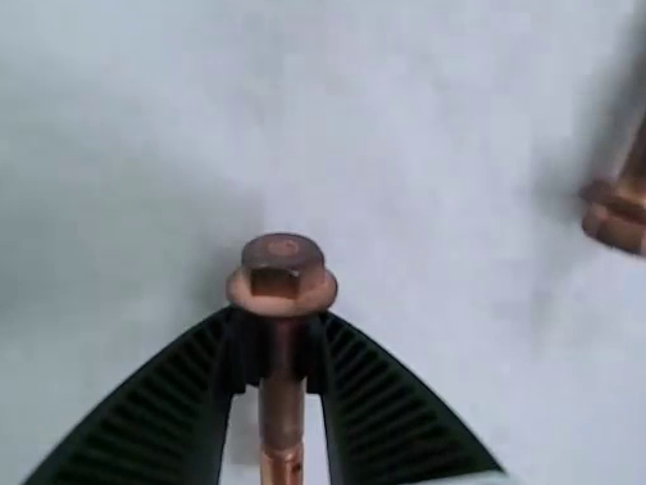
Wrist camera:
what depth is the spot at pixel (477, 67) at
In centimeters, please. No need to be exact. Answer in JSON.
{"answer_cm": 12}

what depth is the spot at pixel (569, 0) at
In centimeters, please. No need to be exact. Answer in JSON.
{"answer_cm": 12}

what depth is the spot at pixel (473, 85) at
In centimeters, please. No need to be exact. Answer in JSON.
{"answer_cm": 12}

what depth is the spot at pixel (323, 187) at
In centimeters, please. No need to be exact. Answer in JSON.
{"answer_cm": 13}

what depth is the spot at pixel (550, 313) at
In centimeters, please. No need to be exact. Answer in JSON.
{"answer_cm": 14}

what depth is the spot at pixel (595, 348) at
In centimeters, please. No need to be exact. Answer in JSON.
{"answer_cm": 14}

